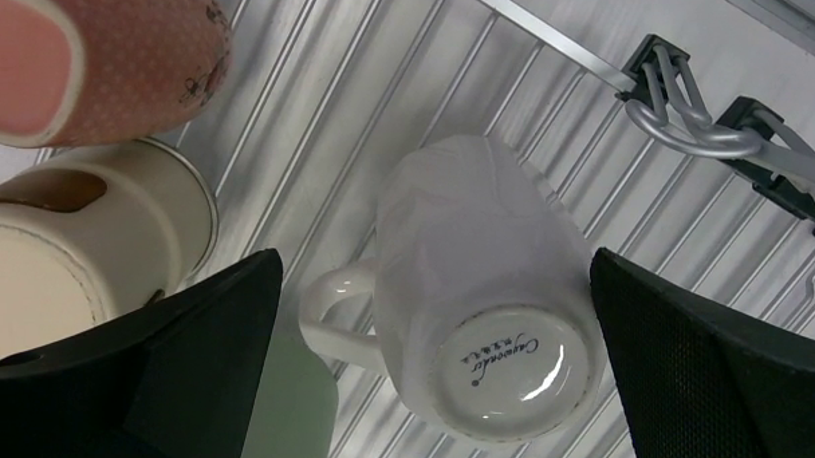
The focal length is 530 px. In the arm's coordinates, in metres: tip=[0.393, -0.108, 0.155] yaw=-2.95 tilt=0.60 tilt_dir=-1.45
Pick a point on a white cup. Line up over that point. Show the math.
White cup: at (487, 343)
Going straight down, the gripper lands at: (430, 232)
Error right in the image ~ 0.014 m
Error up in the image ~ -0.021 m
Image right, in the arm's axes = (cos(yaw), sin(yaw)) = (cos(-2.95), sin(-2.95)) = (-0.982, -0.190)
Image up, in the arm's axes = (-sin(yaw), cos(yaw)) = (0.190, -0.982)
Move = error right * image right + error up * image up = 0.014 * (-0.982, -0.190) + (-0.021) * (0.190, -0.982) = (-0.018, 0.018) m
New position = tip + move = (0.393, -0.108) + (-0.018, 0.018) = (0.375, -0.090) m
Distance to move = sqrt((-0.018)**2 + 0.018**2) = 0.025 m
Already lined up (within 0.02 m)? 0.025 >= 0.02, so no
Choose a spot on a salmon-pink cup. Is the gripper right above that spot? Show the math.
Salmon-pink cup: at (114, 40)
Going straight down, the gripper lands at: (430, 232)
Error right in the image ~ -0.088 m
Error up in the image ~ 0.057 m
Image right, in the arm's axes = (cos(yaw), sin(yaw)) = (cos(-2.95), sin(-2.95)) = (-0.982, -0.190)
Image up, in the arm's axes = (-sin(yaw), cos(yaw)) = (0.190, -0.982)
Move = error right * image right + error up * image up = -0.088 * (-0.982, -0.190) + 0.057 * (0.190, -0.982) = (0.097, -0.039) m
New position = tip + move = (0.393, -0.108) + (0.097, -0.039) = (0.490, -0.147) m
Distance to move = sqrt(0.097**2 + (-0.039)**2) = 0.105 m
Lined up (within 0.02 m)? 0.105 >= 0.02, so no
